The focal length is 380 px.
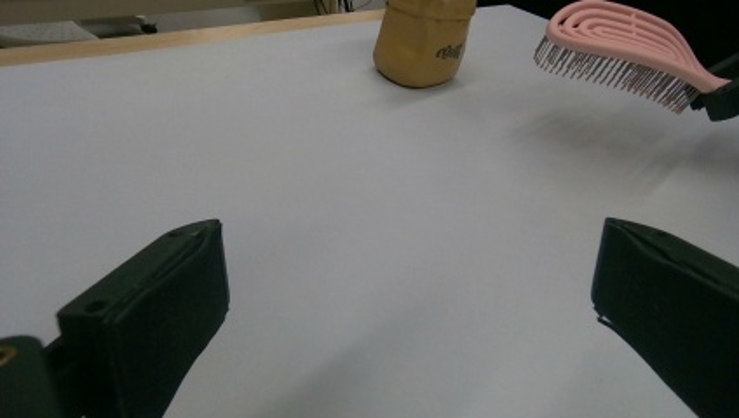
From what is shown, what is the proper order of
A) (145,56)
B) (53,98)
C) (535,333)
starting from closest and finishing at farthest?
(535,333) < (53,98) < (145,56)

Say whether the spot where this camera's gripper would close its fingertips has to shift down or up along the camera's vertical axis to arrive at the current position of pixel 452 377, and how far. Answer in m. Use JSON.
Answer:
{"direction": "down", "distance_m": 0.059}

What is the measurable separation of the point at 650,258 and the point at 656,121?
0.380 m

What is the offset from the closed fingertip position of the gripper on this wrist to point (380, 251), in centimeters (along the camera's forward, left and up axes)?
(8.1, 0.4, -1.4)

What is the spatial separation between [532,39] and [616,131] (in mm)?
238

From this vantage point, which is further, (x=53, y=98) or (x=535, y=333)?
(x=53, y=98)

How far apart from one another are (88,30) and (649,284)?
206.7 cm

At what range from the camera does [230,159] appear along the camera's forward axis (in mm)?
234

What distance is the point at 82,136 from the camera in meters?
0.232

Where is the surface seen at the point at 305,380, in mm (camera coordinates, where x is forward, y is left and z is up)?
(141, 24, -64)

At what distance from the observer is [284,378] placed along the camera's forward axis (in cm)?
14.1

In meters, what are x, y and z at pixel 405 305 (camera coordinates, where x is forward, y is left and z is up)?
(0.172, -0.016, -0.044)

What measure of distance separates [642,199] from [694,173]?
0.259 ft

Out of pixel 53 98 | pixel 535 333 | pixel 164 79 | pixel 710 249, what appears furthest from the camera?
pixel 164 79

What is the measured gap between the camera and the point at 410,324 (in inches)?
6.47

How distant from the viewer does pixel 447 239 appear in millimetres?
207

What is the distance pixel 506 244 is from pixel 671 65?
182 mm

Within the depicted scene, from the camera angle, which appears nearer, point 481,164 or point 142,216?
point 142,216

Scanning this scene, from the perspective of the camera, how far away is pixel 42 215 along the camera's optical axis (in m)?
0.183

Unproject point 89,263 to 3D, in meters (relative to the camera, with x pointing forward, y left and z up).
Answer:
(0.166, 0.124, -0.024)

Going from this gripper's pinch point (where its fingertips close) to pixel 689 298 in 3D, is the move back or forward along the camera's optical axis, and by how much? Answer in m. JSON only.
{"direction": "back", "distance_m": 0.051}

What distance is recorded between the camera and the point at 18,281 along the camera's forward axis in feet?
0.511

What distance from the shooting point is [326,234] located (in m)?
0.198

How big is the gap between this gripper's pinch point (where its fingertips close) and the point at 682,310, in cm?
6.7

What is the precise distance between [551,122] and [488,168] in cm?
10.9

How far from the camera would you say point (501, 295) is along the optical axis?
183 millimetres
